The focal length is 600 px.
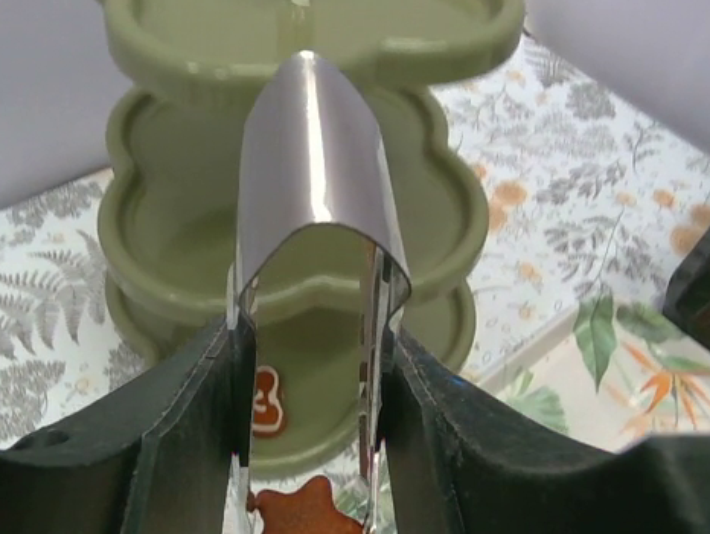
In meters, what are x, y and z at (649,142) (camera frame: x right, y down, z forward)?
(0.294, -0.125, 0.613)

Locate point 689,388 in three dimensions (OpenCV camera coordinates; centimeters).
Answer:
(24.0, 8.7, 44.3)

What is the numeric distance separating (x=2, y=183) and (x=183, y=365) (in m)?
0.477

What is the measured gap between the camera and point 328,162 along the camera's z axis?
12.0 cm

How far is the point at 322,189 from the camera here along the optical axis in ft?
0.377

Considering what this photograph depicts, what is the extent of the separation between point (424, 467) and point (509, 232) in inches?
19.07

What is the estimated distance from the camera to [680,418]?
428mm

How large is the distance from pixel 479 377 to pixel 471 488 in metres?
0.403

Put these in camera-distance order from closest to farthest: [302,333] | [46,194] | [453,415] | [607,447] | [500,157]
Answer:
1. [607,447]
2. [453,415]
3. [302,333]
4. [46,194]
5. [500,157]

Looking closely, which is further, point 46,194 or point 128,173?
point 46,194

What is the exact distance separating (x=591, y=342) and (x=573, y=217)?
131 millimetres

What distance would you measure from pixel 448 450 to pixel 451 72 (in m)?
0.193

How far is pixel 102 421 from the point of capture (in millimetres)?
80

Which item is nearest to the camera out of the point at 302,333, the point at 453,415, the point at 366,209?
the point at 453,415

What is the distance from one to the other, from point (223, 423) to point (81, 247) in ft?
1.464

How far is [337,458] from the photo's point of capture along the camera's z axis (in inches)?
15.62

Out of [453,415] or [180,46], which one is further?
[180,46]

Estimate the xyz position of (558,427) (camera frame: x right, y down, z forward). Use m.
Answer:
(0.137, 0.109, 0.415)

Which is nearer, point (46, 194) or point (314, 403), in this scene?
point (314, 403)

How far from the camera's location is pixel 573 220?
541 mm

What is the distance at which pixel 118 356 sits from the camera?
426mm

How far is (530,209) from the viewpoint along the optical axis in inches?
21.49

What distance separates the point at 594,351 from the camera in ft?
1.497
